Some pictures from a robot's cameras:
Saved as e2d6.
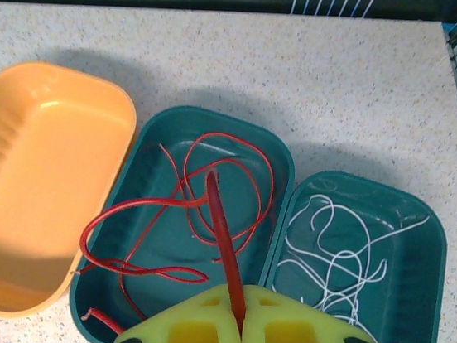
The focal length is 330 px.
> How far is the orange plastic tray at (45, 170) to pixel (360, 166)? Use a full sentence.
The orange plastic tray at (45, 170) and pixel (360, 166) are 38.1 cm apart.
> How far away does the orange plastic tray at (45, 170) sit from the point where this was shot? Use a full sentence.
Relative to the camera, the orange plastic tray at (45, 170) sits at a depth of 38.1 cm.
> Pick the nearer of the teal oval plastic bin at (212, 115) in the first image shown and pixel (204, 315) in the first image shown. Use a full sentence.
Of the teal oval plastic bin at (212, 115) in the first image shown and pixel (204, 315) in the first image shown, the lower depth value goes to pixel (204, 315) in the first image shown.
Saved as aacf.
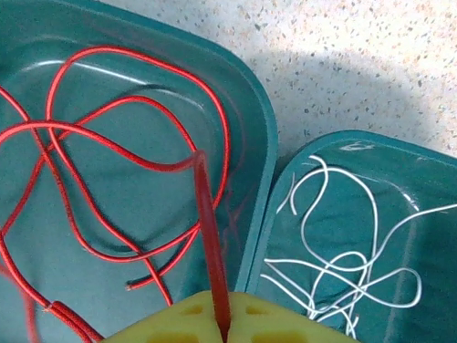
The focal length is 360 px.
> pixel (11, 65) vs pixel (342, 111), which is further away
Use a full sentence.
Of pixel (11, 65) and pixel (342, 111), the one sitting further away is pixel (342, 111).
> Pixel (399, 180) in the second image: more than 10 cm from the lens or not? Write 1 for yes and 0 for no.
1
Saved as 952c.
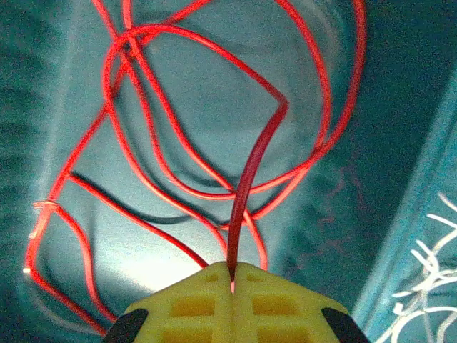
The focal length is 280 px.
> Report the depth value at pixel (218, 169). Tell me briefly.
Pixel (218, 169) is at a depth of 14.9 cm.
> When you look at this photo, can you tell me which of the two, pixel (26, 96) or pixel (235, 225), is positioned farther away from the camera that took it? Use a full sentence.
Comparing how far pixel (26, 96) and pixel (235, 225) are from the camera, the farther is pixel (26, 96).
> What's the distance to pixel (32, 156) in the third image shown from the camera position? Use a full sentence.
Relative to the camera, pixel (32, 156) in the third image shown sits at a depth of 13.7 cm.
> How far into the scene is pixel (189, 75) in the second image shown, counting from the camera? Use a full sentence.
Seen from the camera, pixel (189, 75) in the second image shown lies at a depth of 20.2 cm.
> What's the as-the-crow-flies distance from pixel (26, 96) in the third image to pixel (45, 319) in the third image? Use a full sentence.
Measured in 3D, the distance from pixel (26, 96) in the third image to pixel (45, 319) in the third image is 12.3 cm.
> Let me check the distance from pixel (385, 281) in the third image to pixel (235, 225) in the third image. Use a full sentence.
The straight-line distance between pixel (385, 281) in the third image and pixel (235, 225) in the third image is 5.7 cm.
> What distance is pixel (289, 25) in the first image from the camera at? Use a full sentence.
The range from the camera to pixel (289, 25) in the first image is 46.9 cm.
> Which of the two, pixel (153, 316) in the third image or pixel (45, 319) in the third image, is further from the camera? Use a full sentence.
For pixel (153, 316) in the third image versus pixel (45, 319) in the third image, the deeper object is pixel (45, 319) in the third image.
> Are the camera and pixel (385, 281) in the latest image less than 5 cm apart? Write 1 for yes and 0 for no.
0
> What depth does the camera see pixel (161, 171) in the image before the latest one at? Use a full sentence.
Pixel (161, 171) in the image before the latest one appears at a camera distance of 22.8 cm.
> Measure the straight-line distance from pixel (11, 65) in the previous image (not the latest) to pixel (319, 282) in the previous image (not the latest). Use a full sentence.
The vector from pixel (11, 65) in the previous image (not the latest) to pixel (319, 282) in the previous image (not the latest) has a length of 24.0 cm.
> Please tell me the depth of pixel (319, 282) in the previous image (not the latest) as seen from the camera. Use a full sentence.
The depth of pixel (319, 282) in the previous image (not the latest) is 25.7 cm.
